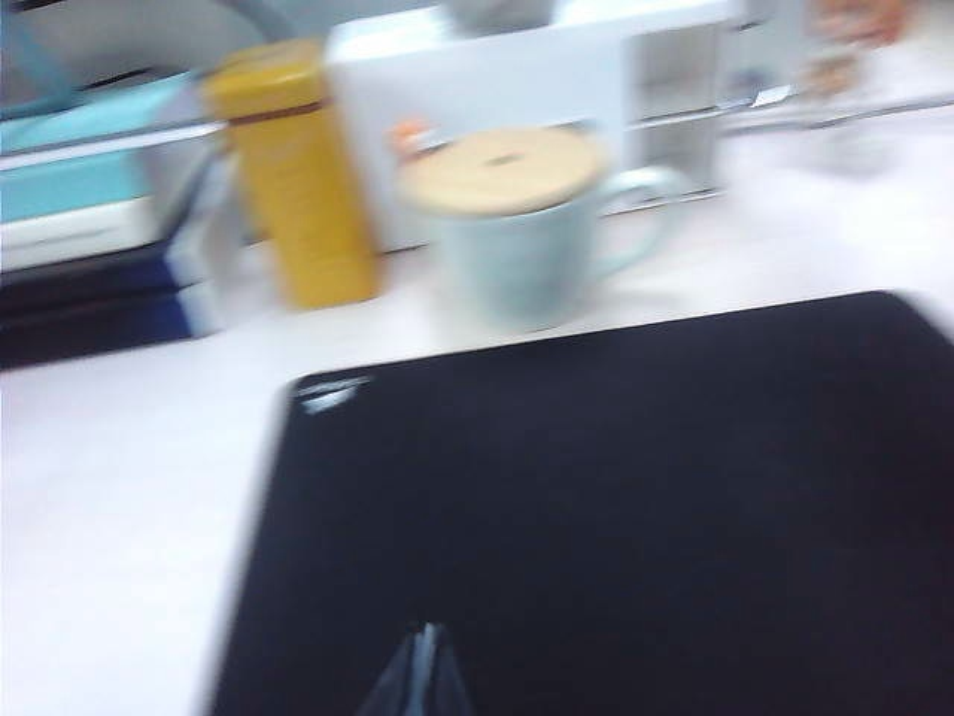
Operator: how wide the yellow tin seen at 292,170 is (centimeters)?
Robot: about 5.8 centimeters
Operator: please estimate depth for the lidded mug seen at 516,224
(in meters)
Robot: about 0.301 meters
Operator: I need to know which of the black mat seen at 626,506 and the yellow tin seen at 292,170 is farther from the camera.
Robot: the yellow tin
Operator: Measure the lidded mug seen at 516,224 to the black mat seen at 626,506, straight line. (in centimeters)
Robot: about 13.0 centimeters
